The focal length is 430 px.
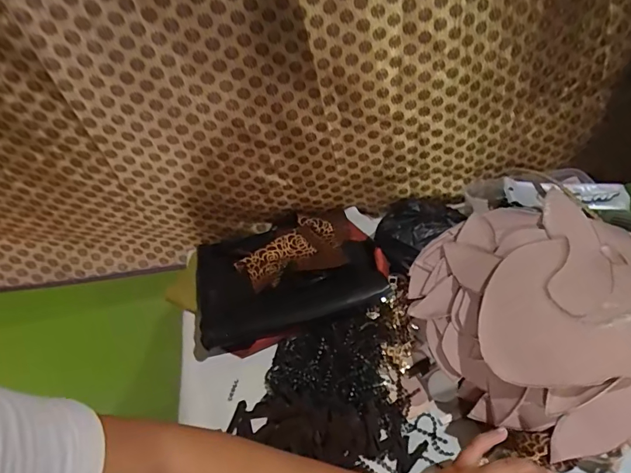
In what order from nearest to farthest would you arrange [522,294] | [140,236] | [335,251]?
[522,294]
[335,251]
[140,236]

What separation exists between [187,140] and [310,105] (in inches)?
6.76

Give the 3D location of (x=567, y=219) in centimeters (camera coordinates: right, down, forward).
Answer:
(30.1, -2.0, 51.1)

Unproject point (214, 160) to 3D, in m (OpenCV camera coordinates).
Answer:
(-0.144, -0.107, 0.606)

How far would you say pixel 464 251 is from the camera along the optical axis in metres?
0.54

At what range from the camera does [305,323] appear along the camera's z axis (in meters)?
0.54

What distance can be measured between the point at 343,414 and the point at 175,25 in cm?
48.3

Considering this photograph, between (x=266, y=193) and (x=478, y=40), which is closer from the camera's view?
(x=478, y=40)

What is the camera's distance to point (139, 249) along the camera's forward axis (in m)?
0.78

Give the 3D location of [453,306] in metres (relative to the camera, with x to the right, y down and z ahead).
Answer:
(0.162, 0.083, 0.503)

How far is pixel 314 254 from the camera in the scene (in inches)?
25.06

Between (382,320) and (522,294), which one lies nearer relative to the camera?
(522,294)

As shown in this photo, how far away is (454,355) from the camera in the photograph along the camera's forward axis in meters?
0.47

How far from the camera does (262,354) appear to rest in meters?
0.55

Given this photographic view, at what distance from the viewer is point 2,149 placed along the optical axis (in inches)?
22.18

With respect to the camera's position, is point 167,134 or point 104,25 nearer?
point 104,25

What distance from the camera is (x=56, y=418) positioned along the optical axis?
24.9 cm

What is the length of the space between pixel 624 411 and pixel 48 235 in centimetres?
81.3

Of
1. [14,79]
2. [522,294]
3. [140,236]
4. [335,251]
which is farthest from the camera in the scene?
[140,236]

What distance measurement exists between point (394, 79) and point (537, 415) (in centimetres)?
41.2

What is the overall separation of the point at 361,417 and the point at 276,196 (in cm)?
35.4

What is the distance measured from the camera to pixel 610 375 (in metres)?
0.37

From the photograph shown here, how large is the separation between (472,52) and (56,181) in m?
0.59
